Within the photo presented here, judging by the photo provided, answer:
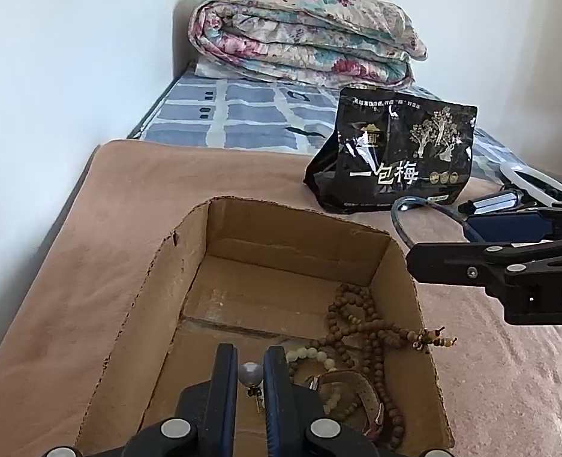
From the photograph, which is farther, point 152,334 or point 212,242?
point 212,242

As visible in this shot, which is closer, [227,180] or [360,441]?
[360,441]

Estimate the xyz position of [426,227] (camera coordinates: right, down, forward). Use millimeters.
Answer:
(186, -5, 450)

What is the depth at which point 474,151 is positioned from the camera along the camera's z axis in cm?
83.0

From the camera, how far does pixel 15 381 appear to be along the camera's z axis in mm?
190

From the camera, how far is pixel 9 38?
21.7cm

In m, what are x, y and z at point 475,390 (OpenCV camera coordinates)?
(0.162, 0.126, 0.250)

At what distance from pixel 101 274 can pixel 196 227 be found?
9.8 centimetres

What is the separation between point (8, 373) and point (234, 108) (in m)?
0.715

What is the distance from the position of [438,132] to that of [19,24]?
1.577ft

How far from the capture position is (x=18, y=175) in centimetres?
27.1

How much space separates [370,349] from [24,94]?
36.8 centimetres

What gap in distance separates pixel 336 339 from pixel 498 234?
5.42 inches

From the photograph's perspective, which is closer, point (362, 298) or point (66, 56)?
point (362, 298)

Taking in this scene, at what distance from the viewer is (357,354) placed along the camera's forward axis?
0.259m

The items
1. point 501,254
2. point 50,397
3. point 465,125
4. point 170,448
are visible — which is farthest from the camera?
point 465,125

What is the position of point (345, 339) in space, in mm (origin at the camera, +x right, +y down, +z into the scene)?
(50, 83, 268)

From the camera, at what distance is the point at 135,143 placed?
1.591ft

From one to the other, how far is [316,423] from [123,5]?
2.113 ft

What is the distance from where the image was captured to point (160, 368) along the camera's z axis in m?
0.223

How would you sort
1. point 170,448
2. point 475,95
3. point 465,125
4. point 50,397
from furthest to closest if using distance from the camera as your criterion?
point 475,95 > point 465,125 > point 50,397 > point 170,448

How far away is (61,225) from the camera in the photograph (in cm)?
36.7

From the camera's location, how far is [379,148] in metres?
0.420
